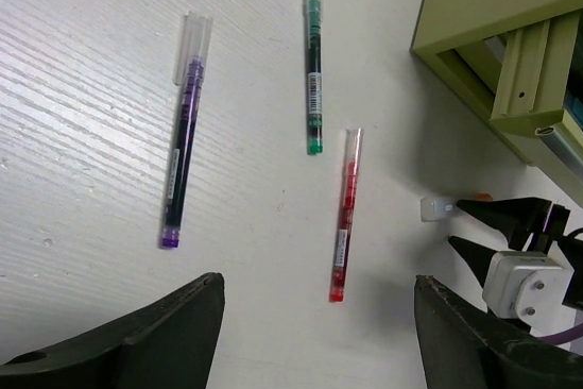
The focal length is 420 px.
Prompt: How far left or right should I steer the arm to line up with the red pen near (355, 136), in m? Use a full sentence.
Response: Seen from the wrist camera, the red pen near (355, 136) is offset from the fingertips by 0.023 metres right.

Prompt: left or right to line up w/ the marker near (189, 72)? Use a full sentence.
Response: With respect to the fingers, the marker near (189, 72) is located on the left.

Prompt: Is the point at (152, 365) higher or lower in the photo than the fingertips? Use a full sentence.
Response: The point at (152, 365) is lower in the photo.

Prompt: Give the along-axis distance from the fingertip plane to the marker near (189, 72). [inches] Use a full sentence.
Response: For the fingertips to be even with the marker near (189, 72), the arm must advance 5.9 inches.

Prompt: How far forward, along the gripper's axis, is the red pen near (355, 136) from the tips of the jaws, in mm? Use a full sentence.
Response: The forward offset of the red pen near (355, 136) from the gripper's fingertips along the tool axis is 198 millimetres.

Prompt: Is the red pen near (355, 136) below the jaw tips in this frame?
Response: No.

